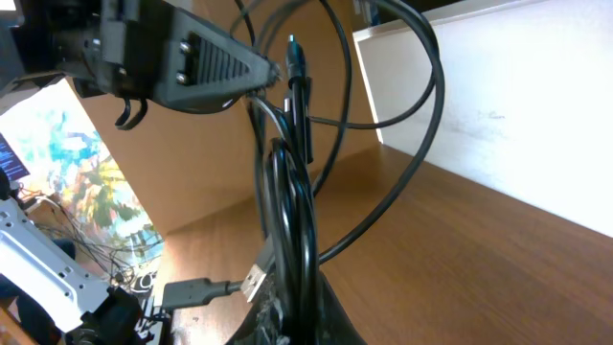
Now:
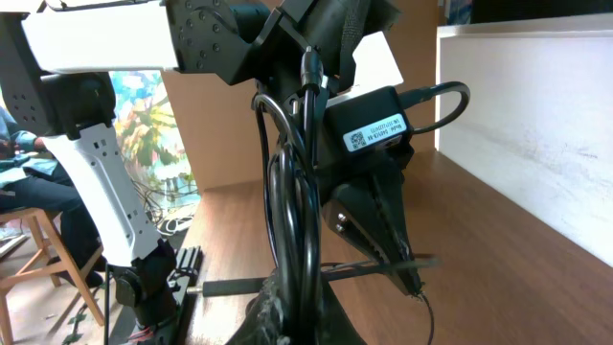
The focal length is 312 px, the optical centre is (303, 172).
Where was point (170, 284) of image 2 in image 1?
[142, 334]
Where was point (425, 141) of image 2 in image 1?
[369, 137]
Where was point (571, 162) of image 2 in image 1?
[487, 126]
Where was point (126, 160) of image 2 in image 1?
[83, 225]
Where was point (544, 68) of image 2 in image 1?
[444, 51]
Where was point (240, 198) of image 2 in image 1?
[204, 233]
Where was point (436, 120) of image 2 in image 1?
[374, 116]
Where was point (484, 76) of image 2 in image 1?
[401, 67]
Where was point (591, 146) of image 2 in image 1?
[496, 108]
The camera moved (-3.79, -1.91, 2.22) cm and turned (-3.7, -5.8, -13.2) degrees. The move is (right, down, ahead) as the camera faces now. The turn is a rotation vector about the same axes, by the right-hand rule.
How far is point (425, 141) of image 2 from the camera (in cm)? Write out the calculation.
In image 1: (369, 137)
Lens distortion: small
With the camera's turn undone = (369, 137) rotated by (3.7, 5.8, 13.2) degrees = (412, 136)
Parallax in x = 412 - 425 = -13 px
Pixels from centre = 412 - 303 = 109 px
Depth = (focal length * move right - pixels from centre * move ahead) / parallax = (312 * (-3.79) - 109 * 2.22) / (-13) = (-1182.48 - 241.98) / (-13) = -1424.46 / (-13) = 109.6 cm
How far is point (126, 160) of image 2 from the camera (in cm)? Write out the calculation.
In image 1: (83, 225)
Lens distortion: small
With the camera's turn undone = (83, 225) rotated by (3.7, 5.8, 13.2) degrees = (124, 157)
Parallax in y = 157 - 160 = -3 px, too small to triangulate
Depth ~ 264.4 cm
